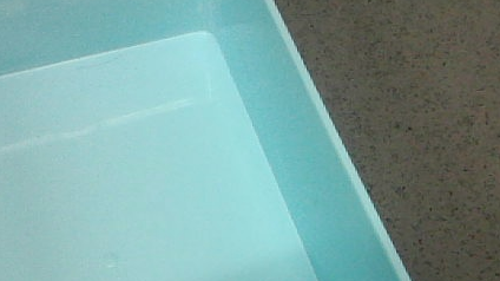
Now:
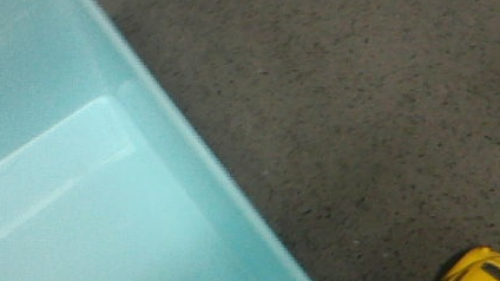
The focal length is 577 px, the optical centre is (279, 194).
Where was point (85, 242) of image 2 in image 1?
[145, 140]
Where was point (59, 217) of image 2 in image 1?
[130, 113]
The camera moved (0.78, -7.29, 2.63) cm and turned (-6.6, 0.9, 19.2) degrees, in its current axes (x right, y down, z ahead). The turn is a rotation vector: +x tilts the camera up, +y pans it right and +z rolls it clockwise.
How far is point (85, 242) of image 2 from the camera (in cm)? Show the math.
Match in image 1: (145, 140)
Lens distortion: small
Without the rotation = (145, 140) rotated by (6.6, -0.9, -19.2) degrees = (112, 123)
Parallax in y = 123 - 242 = -119 px
Pixels from centre = 123 - 194 = -71 px
Depth = (focal length * move down - pixels from centre * move ahead) / parallax = (577 * (-7.29) - (-71) * 2.63) / (-119) = (-4206.33 - (-186.73)) / (-119) = -4019.6 / (-119) = 33.8 cm
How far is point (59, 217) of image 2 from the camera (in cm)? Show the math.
Match in image 1: (130, 113)
Lens distortion: small
Without the rotation = (130, 113) rotated by (6.6, -0.9, -19.2) degrees = (88, 101)
Parallax in y = 101 - 217 = -116 px
Pixels from centre = 101 - 194 = -93 px
Depth = (focal length * move down - pixels from centre * move ahead) / parallax = (577 * (-7.29) - (-93) * 2.63) / (-116) = (-4206.33 - (-244.59)) / (-116) = -3961.74 / (-116) = 34.2 cm
